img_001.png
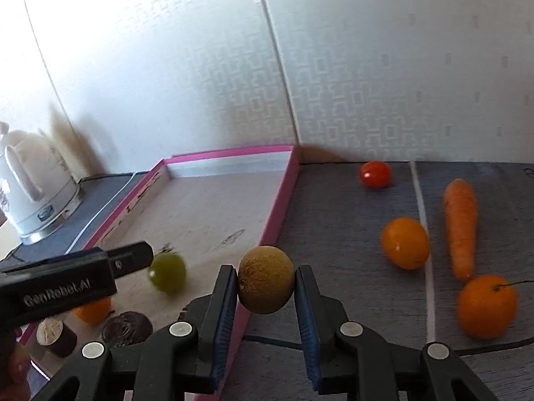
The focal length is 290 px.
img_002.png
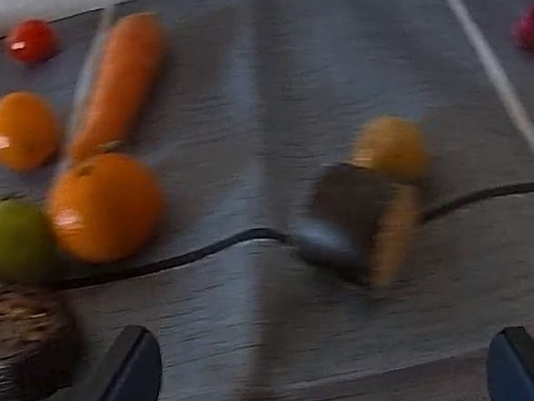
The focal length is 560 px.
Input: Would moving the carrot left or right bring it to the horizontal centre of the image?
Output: right
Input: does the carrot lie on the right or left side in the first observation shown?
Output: right
